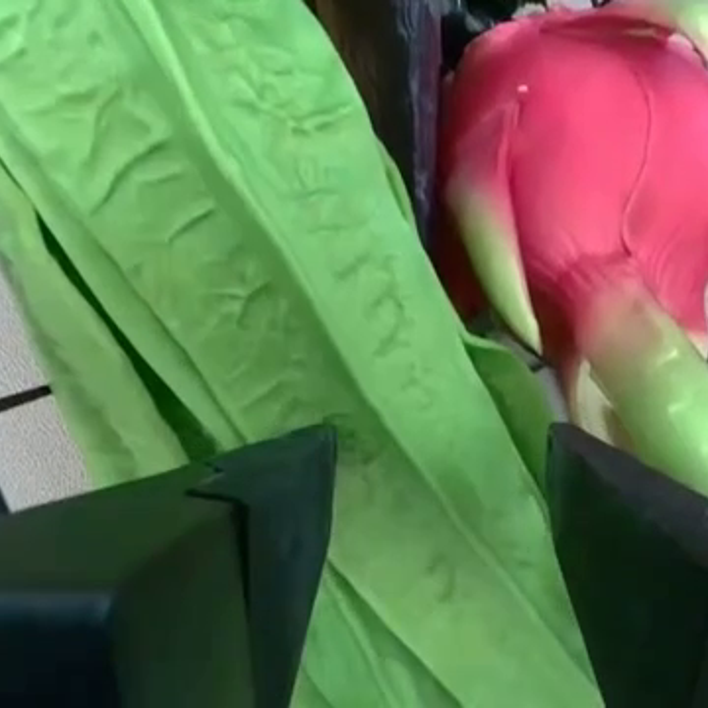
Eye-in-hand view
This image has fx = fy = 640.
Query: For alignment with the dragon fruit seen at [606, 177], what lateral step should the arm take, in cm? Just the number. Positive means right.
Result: 4.6
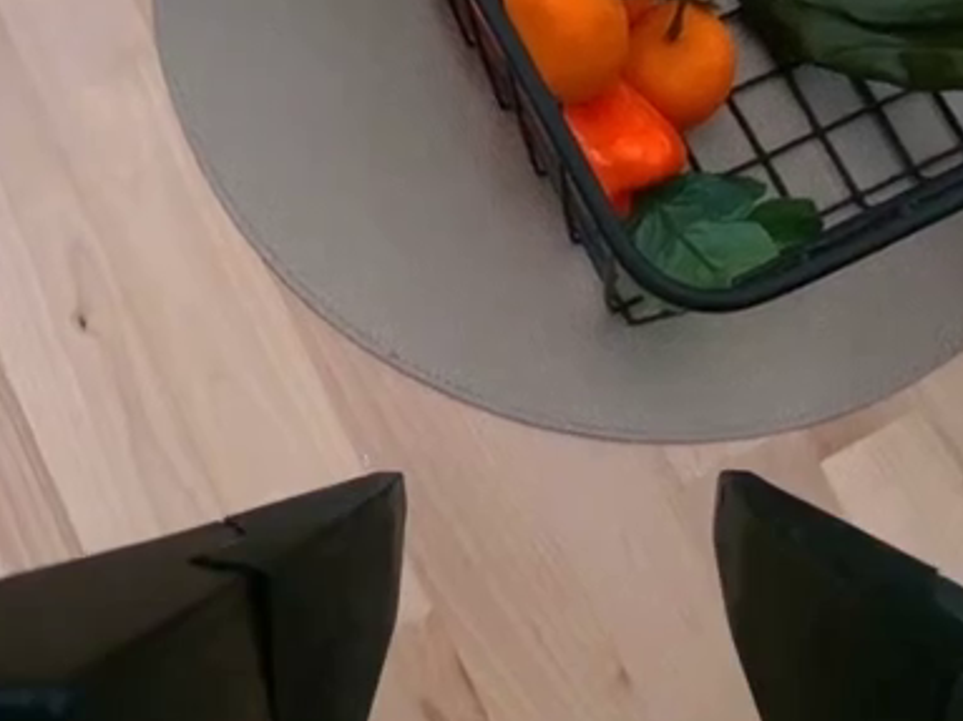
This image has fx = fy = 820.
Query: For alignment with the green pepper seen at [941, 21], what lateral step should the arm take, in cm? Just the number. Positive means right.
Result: 14.2
